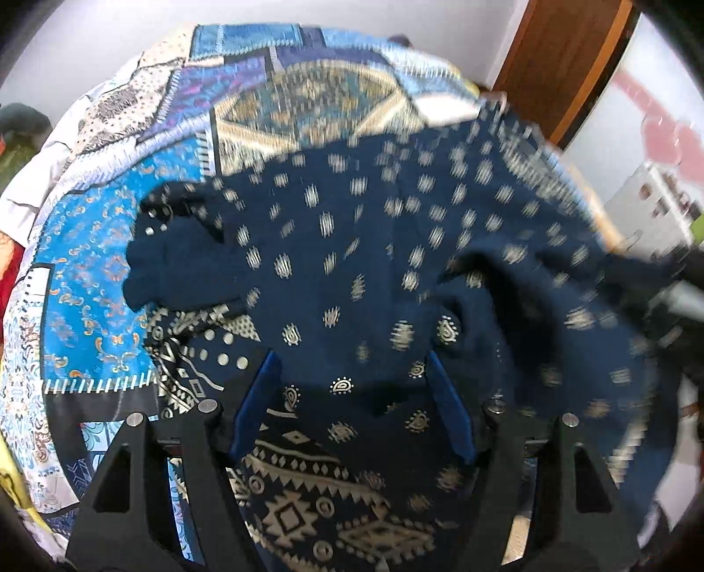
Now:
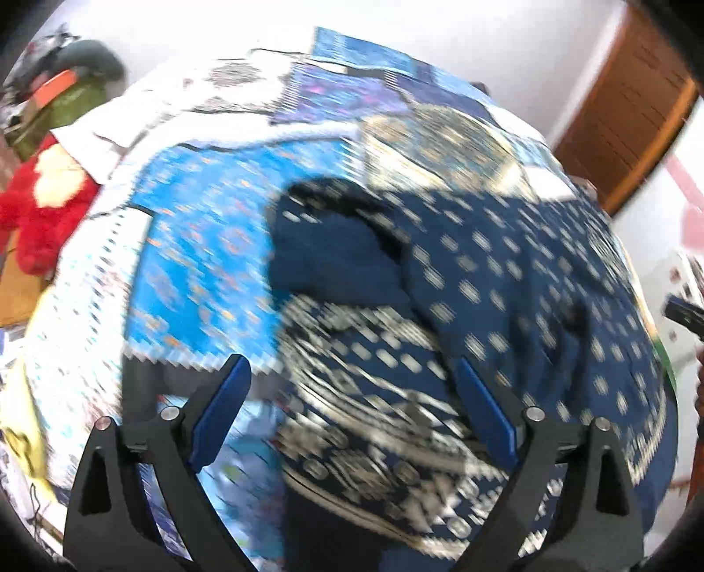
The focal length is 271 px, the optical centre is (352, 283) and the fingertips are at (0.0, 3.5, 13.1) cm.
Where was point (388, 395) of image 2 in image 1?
[222, 398]
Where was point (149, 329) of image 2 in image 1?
[58, 368]
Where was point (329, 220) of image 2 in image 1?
[172, 225]
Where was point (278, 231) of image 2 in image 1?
[130, 252]
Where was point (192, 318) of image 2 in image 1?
[90, 350]
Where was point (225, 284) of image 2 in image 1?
[111, 311]
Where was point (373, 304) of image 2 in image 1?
[209, 302]
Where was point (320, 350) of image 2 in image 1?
[174, 359]
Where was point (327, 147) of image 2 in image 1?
[182, 149]
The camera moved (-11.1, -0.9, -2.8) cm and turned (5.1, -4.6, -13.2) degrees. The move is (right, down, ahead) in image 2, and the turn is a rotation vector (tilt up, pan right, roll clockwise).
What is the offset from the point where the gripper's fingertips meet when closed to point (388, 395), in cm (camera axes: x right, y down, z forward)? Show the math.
Match in image 1: (222, 398)
Lens distortion: too large to triangulate
Estimated depth ≈ 17.8 cm
Right of the camera ≈ 2.6 cm
Down from the camera ≈ 7.9 cm
From the fingertips = (right, down, depth) - fingertips = (2.6, 7.9, 17.8) - (0.0, 3.5, 13.1) = (2.6, 4.4, 4.7) cm
Between the fingers? no
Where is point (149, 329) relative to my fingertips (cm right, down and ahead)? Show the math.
Match in image 1: (58, 368)
Lens distortion: too large to triangulate
Estimated depth ≈ 16.5 cm
Right of the camera ≈ -15.8 cm
Down from the camera ≈ 3.6 cm
From the fingertips = (right, down, depth) - fingertips = (-15.8, 3.6, 16.5) - (0.0, 3.5, 13.1) = (-15.8, 0.1, 3.4) cm
Between the fingers? no
